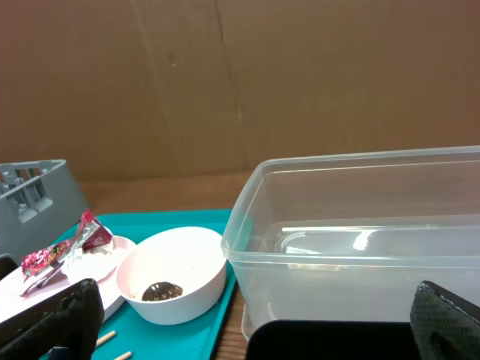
**Question:** After a vertical cut through the gripper's center, which piece, left or right, should I keep to get rid of the wrapper?
**Answer:** right

**Question:** If this photo were flipped left-to-right, on which side would the wrapper appear, left or right?
**Answer:** right

**Question:** Which direction, right or left, would you tug the tub at pixel (408, 230) to get it farther from the middle of the image?
**Answer:** right

